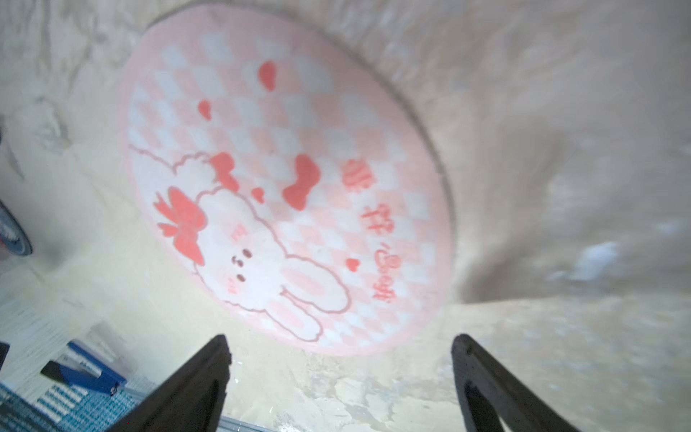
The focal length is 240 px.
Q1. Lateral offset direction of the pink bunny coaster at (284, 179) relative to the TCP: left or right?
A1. left

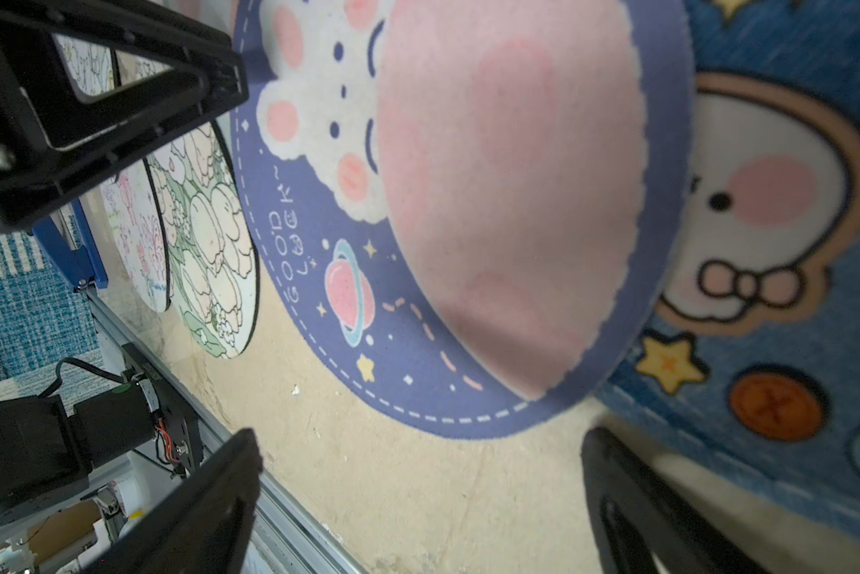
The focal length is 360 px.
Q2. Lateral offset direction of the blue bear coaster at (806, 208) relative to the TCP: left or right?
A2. right

